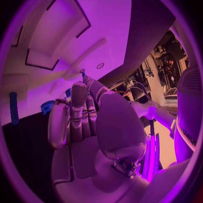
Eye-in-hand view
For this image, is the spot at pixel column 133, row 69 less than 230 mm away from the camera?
No.
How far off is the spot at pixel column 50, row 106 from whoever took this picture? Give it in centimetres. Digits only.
16.5
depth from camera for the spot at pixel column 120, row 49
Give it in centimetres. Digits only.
12.5
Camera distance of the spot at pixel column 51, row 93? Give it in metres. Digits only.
0.128
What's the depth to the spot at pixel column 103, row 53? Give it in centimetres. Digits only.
11.5
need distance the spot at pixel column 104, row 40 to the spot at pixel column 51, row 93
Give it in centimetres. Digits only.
17.1
